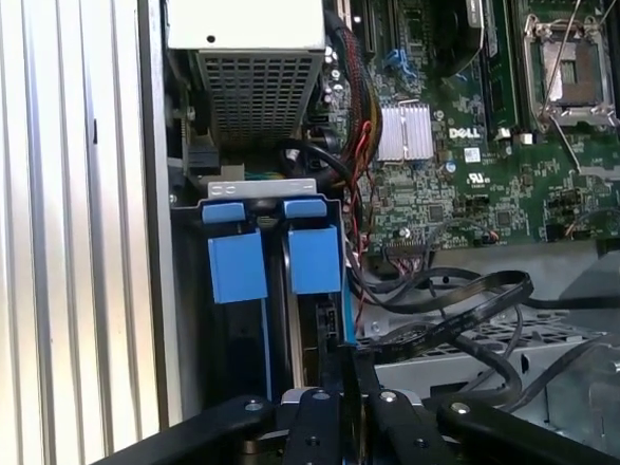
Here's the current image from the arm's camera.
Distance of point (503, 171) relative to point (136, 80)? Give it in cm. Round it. 30
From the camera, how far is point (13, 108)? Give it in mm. 298
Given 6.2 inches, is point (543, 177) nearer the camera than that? no
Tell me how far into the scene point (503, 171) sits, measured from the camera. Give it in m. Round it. 0.34
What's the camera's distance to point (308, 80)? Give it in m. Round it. 0.20
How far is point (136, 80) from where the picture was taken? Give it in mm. 314
